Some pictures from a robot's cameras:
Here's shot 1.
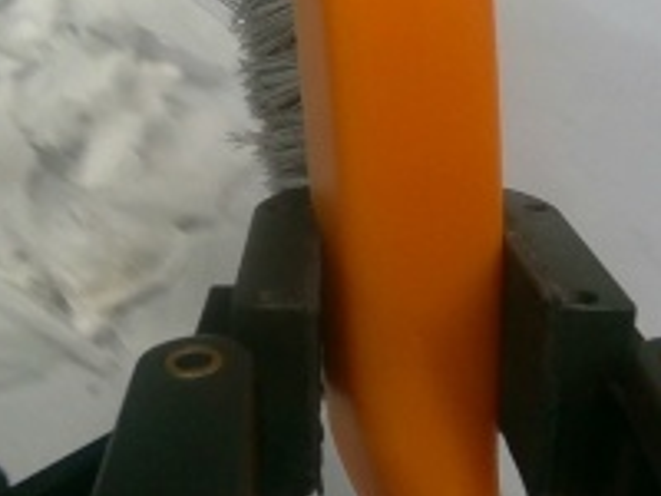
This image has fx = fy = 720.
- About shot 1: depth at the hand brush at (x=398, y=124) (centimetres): 8.3
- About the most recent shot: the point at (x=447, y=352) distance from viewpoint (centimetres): 8.9
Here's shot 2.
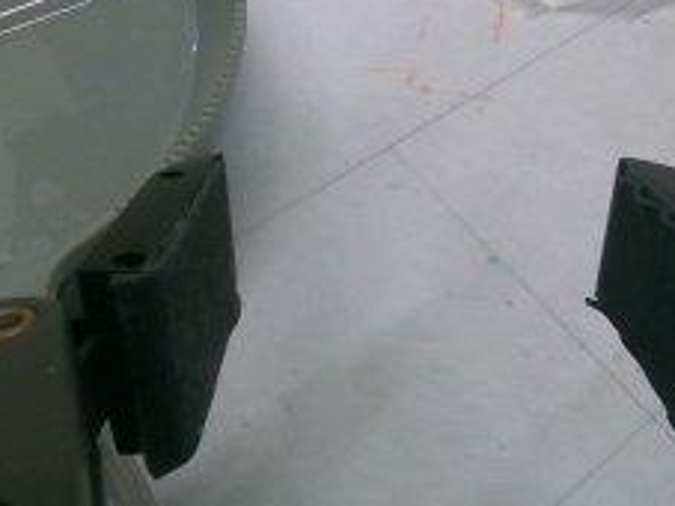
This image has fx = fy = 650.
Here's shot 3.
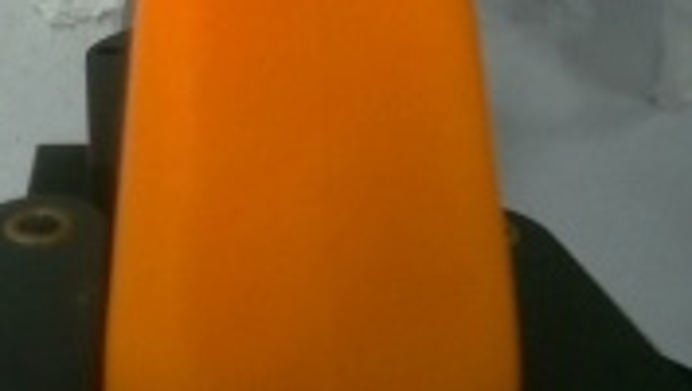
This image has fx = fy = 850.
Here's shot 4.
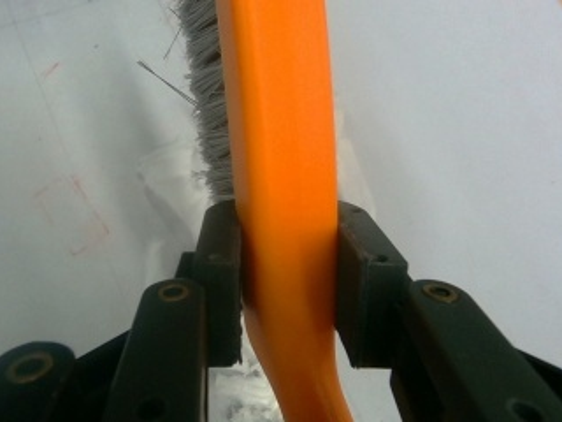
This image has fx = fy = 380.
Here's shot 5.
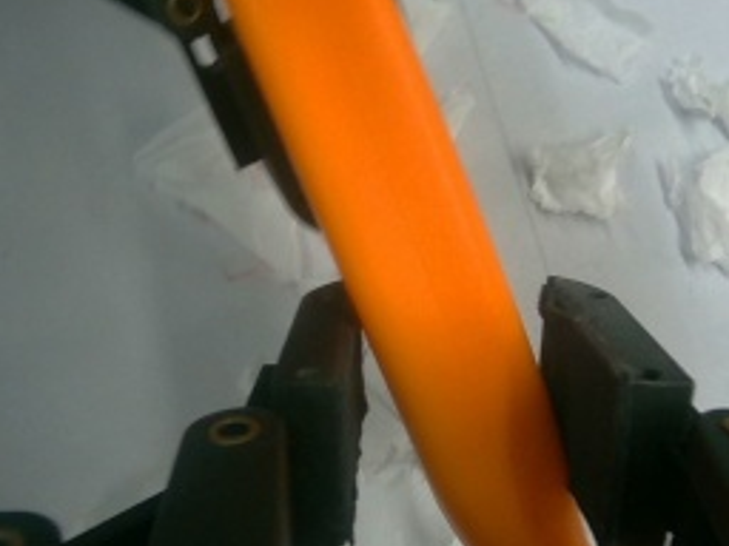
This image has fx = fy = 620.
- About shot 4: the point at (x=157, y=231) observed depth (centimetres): 21.5
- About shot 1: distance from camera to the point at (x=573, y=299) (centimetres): 7.7
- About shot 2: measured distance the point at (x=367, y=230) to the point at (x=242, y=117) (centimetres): 5.0
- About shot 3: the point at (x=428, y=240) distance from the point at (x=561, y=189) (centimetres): 12.6
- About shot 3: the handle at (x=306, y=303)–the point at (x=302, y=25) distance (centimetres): 2.3
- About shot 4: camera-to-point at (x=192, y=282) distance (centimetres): 7.3
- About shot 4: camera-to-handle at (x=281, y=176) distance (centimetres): 8.5
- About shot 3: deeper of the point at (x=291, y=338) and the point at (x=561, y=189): point at (x=561, y=189)
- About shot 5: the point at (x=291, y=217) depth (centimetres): 21.0
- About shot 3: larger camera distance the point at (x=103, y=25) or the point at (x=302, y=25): point at (x=103, y=25)
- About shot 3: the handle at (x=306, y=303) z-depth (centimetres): 6.3
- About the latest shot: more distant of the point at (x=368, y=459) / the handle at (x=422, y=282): point at (x=368, y=459)
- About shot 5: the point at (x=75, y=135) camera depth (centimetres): 21.1
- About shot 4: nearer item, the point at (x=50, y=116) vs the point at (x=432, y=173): point at (x=50, y=116)
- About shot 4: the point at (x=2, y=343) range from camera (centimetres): 18.6
